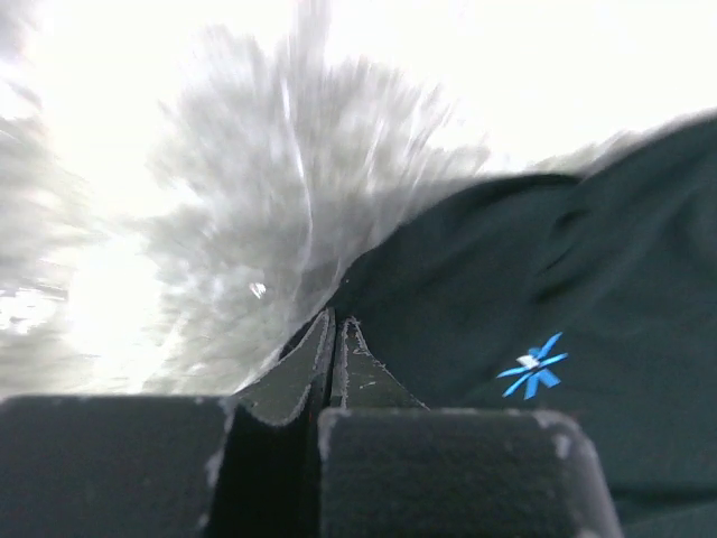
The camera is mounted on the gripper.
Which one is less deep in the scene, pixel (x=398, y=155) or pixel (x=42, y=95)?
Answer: pixel (x=42, y=95)
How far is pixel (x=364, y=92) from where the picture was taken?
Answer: 20.0 centimetres
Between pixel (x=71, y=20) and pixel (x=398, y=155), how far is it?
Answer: 14.0 centimetres
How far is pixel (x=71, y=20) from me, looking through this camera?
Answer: 15.5 centimetres
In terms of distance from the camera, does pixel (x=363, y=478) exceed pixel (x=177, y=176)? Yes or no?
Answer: no
